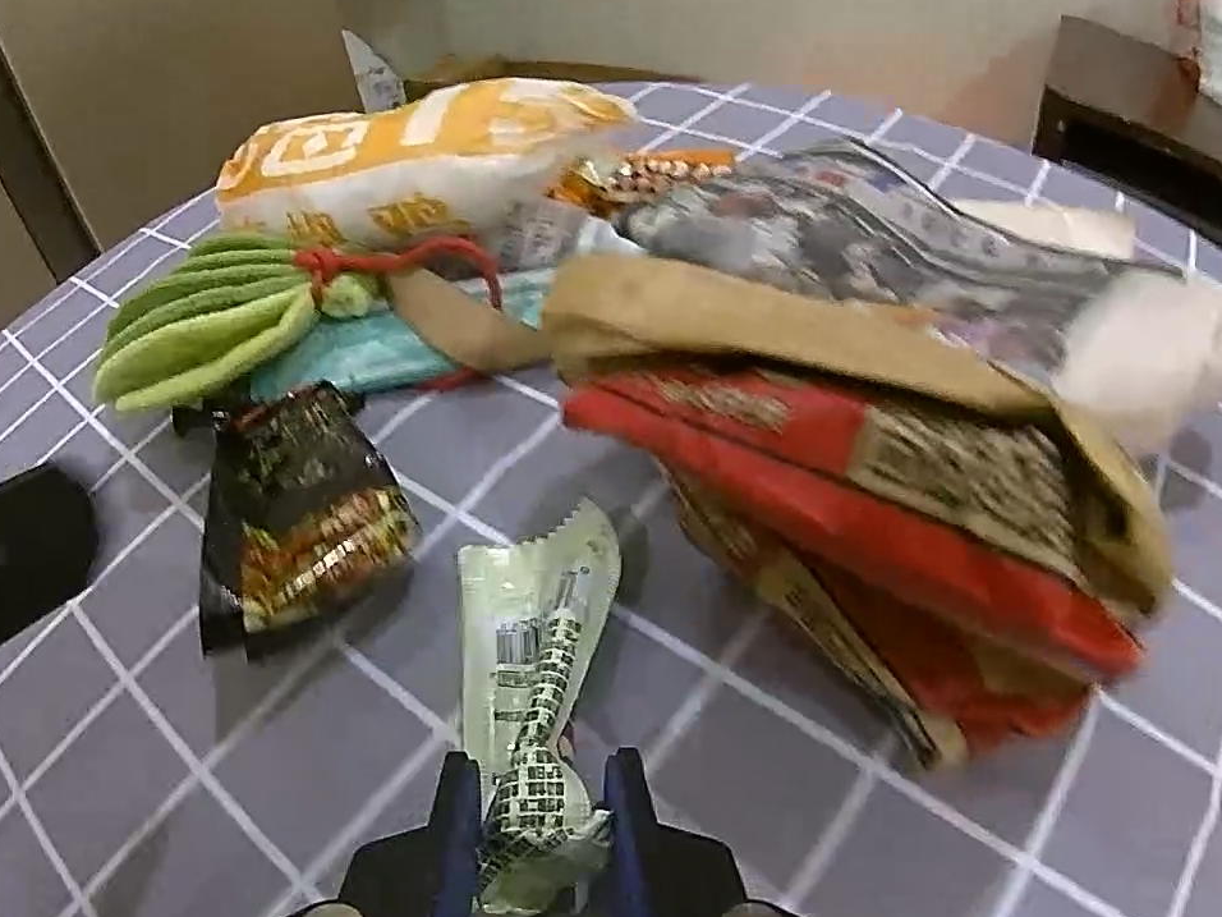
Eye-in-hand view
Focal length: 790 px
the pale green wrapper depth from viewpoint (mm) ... 134
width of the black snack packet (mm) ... 42
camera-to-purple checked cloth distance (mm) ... 106
